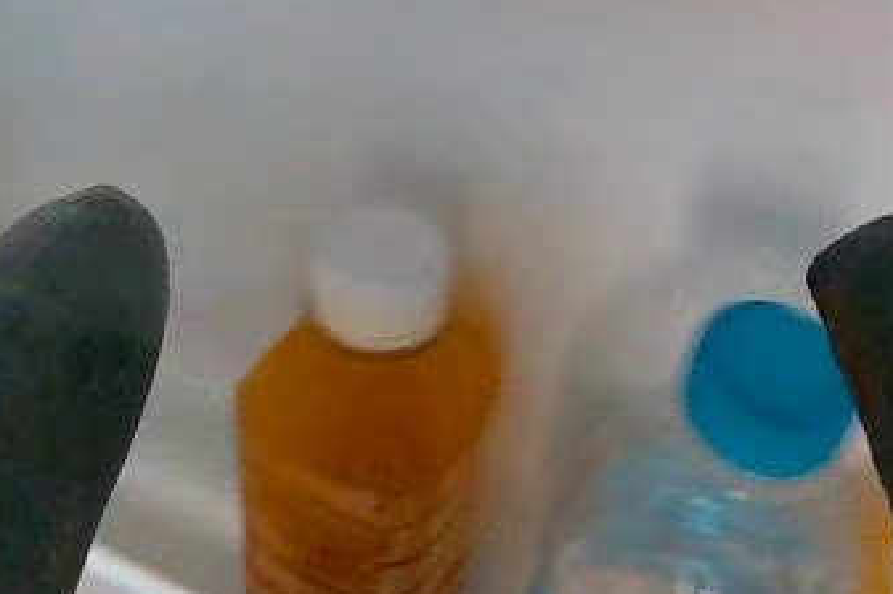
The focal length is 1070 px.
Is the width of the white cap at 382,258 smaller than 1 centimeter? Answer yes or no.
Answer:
No.
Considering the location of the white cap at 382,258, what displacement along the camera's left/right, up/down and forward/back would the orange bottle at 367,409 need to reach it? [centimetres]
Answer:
0.4 centimeters to the right, 3.4 centimeters up and 1.3 centimeters back.
